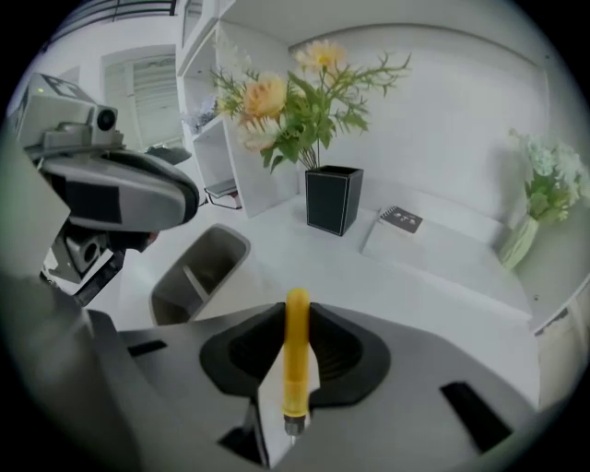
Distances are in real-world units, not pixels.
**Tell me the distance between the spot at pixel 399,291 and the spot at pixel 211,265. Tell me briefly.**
Around 26.3 cm, point to point.

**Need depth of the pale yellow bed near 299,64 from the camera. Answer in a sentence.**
No pale yellow bed in view, so I can't say.

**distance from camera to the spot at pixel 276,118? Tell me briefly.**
Approximately 9.8 cm.

